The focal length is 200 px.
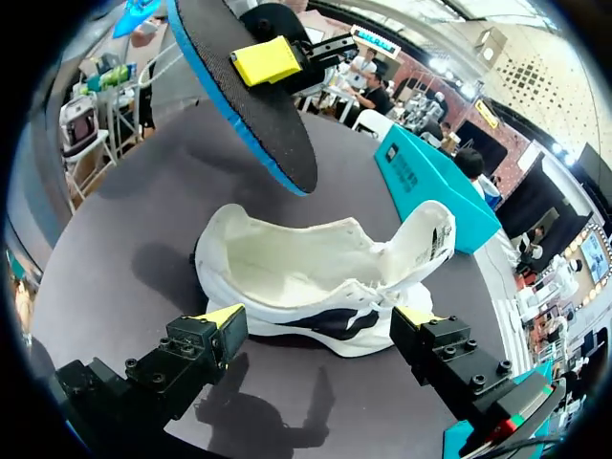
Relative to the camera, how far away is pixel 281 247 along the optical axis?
18.3 centimetres

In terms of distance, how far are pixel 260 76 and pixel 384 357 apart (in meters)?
0.298

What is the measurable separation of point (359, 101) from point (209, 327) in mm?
2942

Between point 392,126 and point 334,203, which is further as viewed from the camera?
point 392,126

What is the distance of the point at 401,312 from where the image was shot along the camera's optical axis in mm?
98

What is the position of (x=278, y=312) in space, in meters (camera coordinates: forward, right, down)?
(0.137, -0.030, 0.056)

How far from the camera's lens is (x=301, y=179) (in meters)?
0.105

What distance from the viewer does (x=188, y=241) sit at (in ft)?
0.723

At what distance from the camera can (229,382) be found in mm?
144

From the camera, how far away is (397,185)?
1.570 feet

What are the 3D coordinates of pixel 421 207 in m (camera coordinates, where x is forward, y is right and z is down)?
(0.155, 0.086, -0.023)

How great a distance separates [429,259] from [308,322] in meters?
0.108

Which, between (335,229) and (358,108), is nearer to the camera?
(335,229)

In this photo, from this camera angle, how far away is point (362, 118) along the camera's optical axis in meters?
1.355

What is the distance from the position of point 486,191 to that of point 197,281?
3.319 meters

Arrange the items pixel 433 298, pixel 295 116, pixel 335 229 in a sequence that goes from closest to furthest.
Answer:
pixel 295 116, pixel 335 229, pixel 433 298

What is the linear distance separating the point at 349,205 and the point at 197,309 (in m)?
0.322

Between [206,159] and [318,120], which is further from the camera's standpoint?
[318,120]

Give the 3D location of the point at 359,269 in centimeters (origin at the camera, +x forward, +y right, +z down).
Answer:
(19.2, 3.9, 3.3)

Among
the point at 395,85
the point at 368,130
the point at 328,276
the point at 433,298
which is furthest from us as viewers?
the point at 395,85

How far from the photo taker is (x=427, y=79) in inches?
156.49

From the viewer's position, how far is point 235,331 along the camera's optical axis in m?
0.088

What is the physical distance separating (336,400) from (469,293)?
40.6 centimetres
